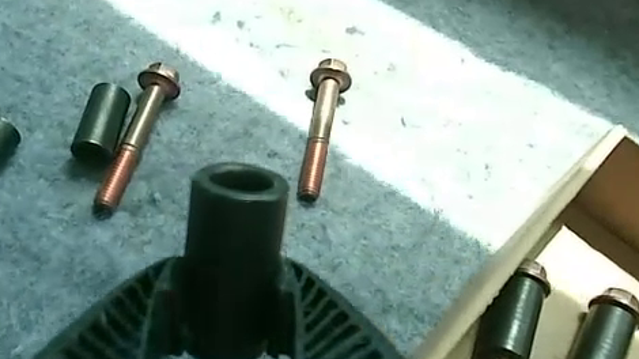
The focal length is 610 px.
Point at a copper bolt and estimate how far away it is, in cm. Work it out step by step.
Position in the image: (159, 80)
Opposite edges: (93, 204), (168, 66)
Size in the image = sqrt((168 - 93)^2 + (204 - 66)^2) = 157 px
True size: about 7.2 cm
Distance from the camera = focal length * true size / size in the image = 610 * 7.2 / 157 = 28.0 cm
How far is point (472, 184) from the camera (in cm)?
29.1
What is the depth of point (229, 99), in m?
0.30
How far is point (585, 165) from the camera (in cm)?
23.9
